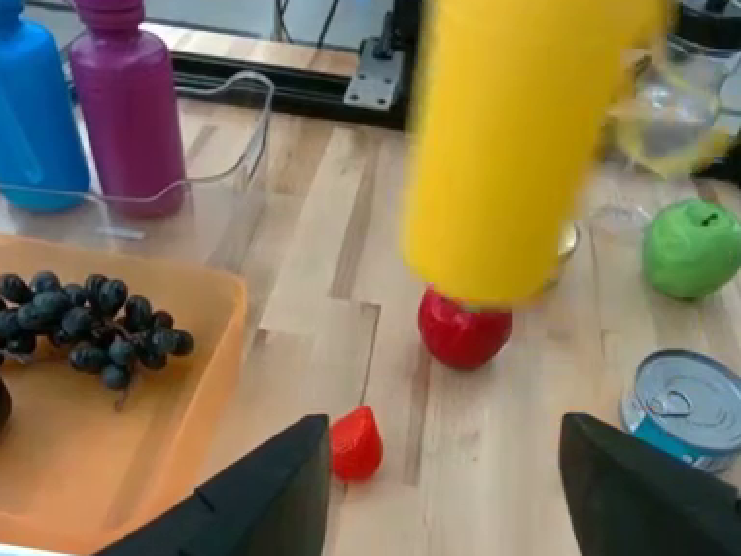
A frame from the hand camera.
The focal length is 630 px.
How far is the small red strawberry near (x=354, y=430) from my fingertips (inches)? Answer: 11
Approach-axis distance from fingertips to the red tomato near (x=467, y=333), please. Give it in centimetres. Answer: 30
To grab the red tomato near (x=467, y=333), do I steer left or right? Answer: right
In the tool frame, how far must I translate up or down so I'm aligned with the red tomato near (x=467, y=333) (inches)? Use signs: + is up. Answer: -4
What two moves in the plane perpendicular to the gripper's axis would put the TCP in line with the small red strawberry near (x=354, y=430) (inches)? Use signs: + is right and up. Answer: [-1, -5]
